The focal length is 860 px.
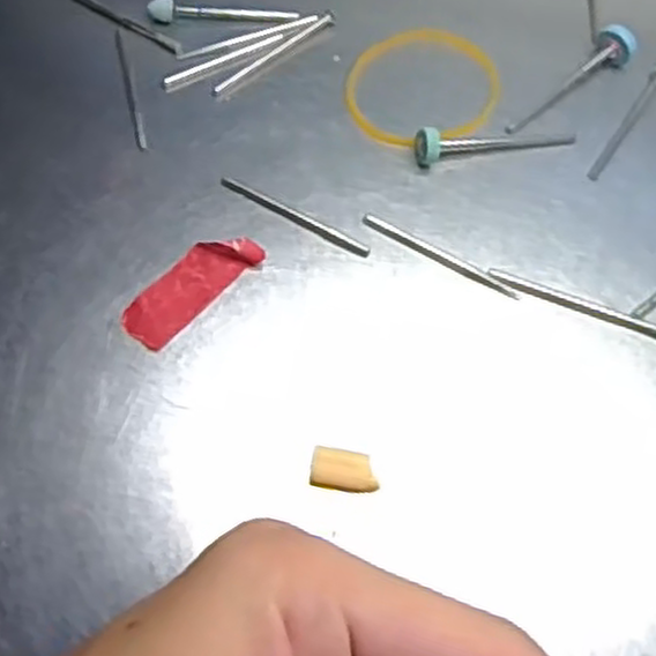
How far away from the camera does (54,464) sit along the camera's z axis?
0.638 feet

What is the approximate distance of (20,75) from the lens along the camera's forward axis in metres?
0.24

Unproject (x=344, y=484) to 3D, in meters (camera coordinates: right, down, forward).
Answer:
(0.003, 0.035, 0.197)

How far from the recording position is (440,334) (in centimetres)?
21.9

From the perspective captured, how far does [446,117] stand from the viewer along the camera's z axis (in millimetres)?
245

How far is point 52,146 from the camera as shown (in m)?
0.23

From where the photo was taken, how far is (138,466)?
19.6 cm

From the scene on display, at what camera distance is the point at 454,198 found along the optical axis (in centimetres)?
23.5

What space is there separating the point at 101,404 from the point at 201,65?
0.347 feet

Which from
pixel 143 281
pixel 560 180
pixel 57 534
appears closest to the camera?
pixel 57 534

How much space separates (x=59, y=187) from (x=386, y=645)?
0.15m

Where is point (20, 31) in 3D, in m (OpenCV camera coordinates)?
(-0.093, -0.090, 0.247)

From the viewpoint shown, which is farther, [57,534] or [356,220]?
[356,220]

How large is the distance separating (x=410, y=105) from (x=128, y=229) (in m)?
0.09

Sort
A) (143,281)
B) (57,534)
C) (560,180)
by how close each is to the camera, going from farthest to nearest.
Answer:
(560,180) > (143,281) > (57,534)

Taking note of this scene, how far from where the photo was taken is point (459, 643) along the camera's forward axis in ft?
0.45

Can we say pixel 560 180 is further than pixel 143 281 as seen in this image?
Yes

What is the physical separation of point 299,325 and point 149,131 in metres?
0.07

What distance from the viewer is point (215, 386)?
0.678 feet

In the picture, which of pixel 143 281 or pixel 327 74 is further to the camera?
pixel 327 74

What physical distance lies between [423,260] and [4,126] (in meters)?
0.13

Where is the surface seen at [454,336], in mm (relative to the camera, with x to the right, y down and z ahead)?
(30, 2, 219)

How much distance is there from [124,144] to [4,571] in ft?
0.38
